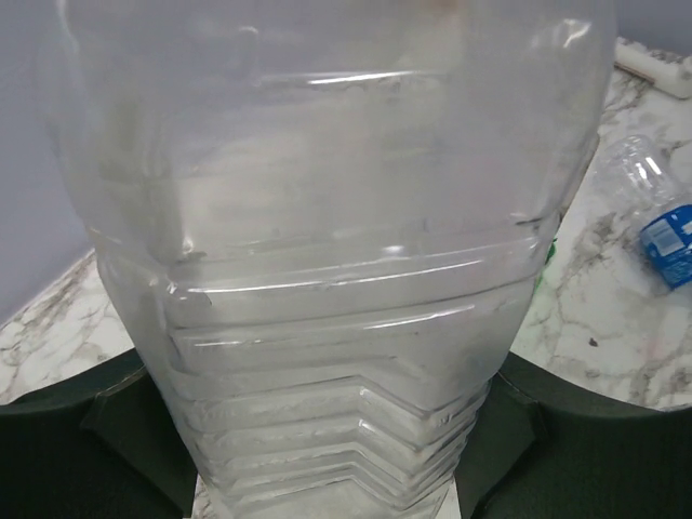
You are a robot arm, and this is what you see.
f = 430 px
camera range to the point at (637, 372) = 41.4 cm
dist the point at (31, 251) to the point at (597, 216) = 73.0 cm
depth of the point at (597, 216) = 50.4 cm
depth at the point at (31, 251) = 56.6 cm
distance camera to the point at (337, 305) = 6.5 cm
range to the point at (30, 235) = 55.4 cm
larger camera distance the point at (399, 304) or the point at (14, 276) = the point at (14, 276)
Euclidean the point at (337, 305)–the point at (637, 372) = 46.2 cm
